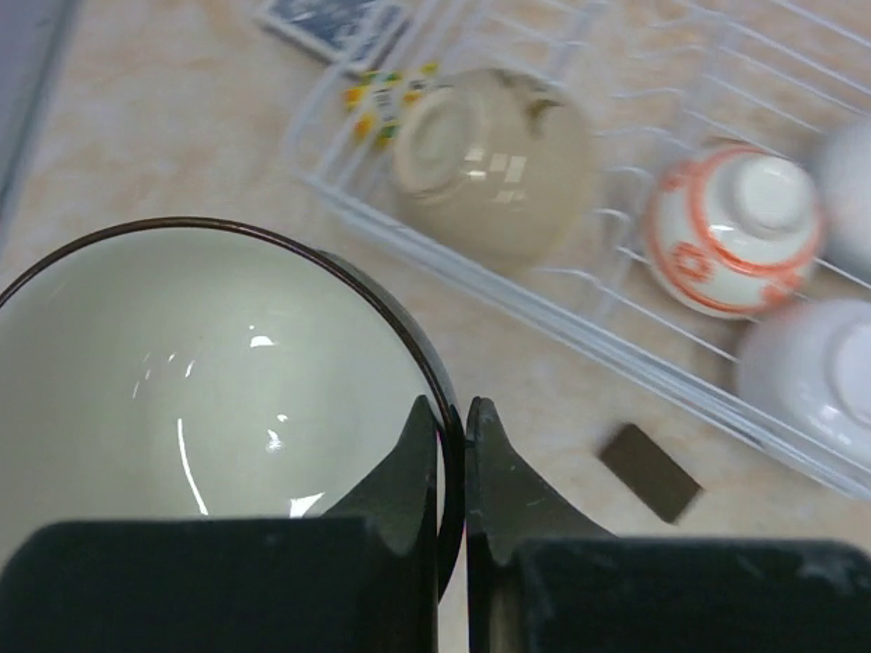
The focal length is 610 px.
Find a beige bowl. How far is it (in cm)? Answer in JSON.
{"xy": [494, 170], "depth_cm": 28.9}
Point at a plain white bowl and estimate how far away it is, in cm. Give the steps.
Position in the image: (836, 373)
Opposite edges: (829, 445), (848, 300)
Span in the image = √((848 - 829)² + (445 - 300)²) = 146 px
Physical span ≈ 8.4 cm
Distance = focal length · physical span / span in the image = 610 · 8.4 / 146 = 35.1 cm
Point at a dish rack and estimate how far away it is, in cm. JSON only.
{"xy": [688, 73], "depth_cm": 45.4}
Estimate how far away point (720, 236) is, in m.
0.344
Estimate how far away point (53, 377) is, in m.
0.149
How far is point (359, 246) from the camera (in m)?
0.409
